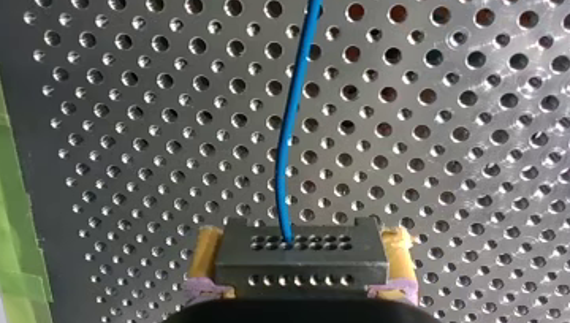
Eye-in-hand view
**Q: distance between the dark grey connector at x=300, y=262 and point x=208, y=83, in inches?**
7 in.

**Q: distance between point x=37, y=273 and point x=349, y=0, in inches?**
11 in.

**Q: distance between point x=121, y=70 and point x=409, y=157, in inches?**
6 in.

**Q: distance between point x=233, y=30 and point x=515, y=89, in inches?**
6 in.

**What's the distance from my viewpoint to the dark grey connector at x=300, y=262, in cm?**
11 cm.

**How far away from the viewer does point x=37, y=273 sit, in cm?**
35 cm.

